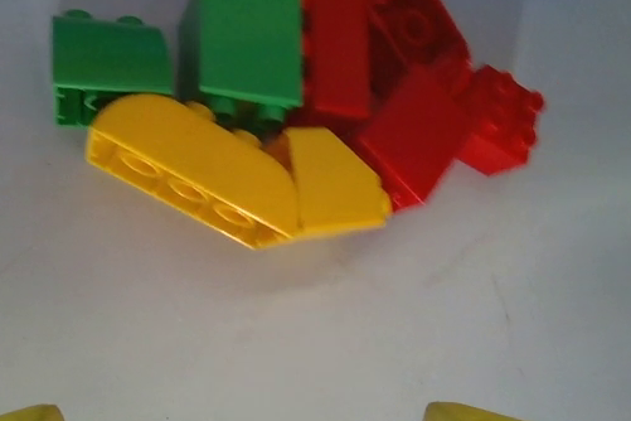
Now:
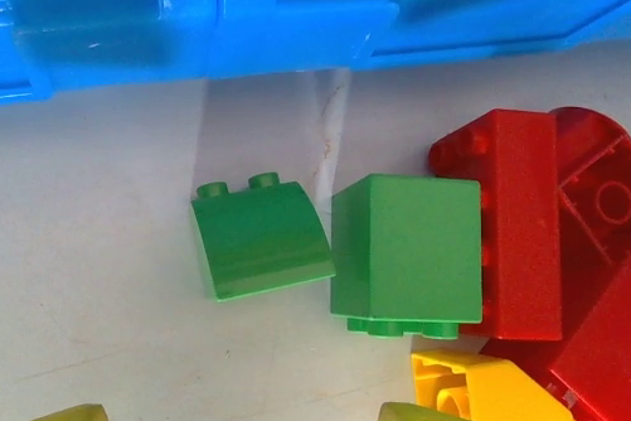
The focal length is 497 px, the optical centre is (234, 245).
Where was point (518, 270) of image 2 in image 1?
[332, 59]
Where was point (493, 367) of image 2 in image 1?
[312, 137]
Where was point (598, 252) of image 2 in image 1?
[403, 64]
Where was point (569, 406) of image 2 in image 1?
[377, 176]
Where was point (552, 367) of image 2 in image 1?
[361, 140]
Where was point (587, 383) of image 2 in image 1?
[390, 156]
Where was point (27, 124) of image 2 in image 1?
out of view
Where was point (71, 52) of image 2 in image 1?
out of view
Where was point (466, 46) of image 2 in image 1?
out of view
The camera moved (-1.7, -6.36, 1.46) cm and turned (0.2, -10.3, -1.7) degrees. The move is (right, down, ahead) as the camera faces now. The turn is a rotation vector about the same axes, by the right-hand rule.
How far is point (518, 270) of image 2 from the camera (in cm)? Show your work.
In image 1: (332, 59)
Lens distortion: small
Without the rotation = (332, 59) rotated by (-0.2, 10.3, 1.7) degrees = (435, 55)
Shift in y = 55 − 270 = -215 px
Pixels from centre = 55 − 245 = -190 px
Depth = (focal length × move down − pixels from centre × move ahead) / shift = (497 × (-6.36) − (-190) × 1.46) / (-215) = (-3160.92 − (-277.4)) / (-215) = -2883.52 / (-215) = 13.4 cm
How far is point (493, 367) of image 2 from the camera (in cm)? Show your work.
In image 1: (312, 137)
Lens distortion: small
Without the rotation = (312, 137) rotated by (-0.2, 10.3, 1.7) degrees = (411, 138)
Shift in y = 138 − 367 = -229 px
Pixels from centre = 138 − 245 = -107 px
Depth = (focal length × move down − pixels from centre × move ahead) / shift = (497 × (-6.36) − (-107) × 1.46) / (-229) = (-3160.92 − (-156.22)) / (-229) = -3004.7 / (-229) = 13.1 cm
